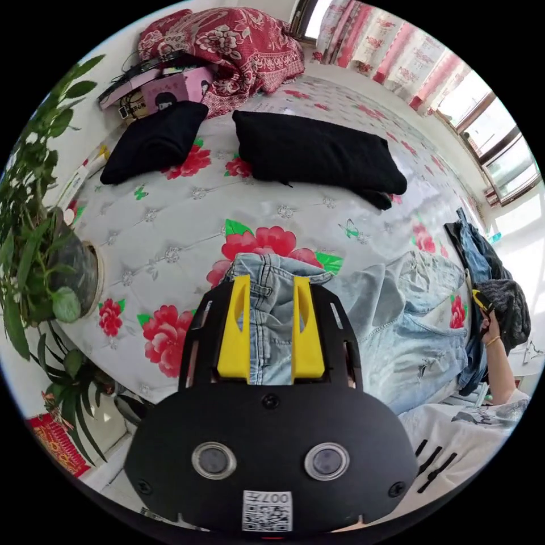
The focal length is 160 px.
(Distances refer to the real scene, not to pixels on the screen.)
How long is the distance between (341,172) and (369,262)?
21.3 cm

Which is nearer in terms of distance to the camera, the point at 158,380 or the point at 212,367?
the point at 212,367

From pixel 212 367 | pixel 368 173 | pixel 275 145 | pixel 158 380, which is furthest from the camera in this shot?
pixel 368 173

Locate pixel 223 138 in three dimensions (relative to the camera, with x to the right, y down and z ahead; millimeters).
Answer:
(-137, -379, 323)

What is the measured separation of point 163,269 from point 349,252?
35.5cm

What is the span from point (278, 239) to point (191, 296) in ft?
0.593

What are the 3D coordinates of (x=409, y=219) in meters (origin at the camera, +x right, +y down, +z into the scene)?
(0.423, -0.178, 0.370)

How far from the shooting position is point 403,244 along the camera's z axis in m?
0.339

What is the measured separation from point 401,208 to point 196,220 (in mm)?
563

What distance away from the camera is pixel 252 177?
304 mm

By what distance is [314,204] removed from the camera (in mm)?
312

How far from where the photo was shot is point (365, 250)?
31.0cm

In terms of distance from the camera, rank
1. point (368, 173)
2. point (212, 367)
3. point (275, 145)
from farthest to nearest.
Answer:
point (368, 173), point (275, 145), point (212, 367)

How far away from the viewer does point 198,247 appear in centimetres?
25.9

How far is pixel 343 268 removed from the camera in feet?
0.951

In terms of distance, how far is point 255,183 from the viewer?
0.302 metres

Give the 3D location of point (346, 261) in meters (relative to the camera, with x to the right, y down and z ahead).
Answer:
(0.141, -0.031, 0.295)

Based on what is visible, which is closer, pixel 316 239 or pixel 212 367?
pixel 212 367

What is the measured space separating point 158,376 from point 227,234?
285 millimetres

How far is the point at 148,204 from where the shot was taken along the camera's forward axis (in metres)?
0.260

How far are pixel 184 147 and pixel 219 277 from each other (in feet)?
1.034

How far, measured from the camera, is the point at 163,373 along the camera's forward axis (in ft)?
0.666
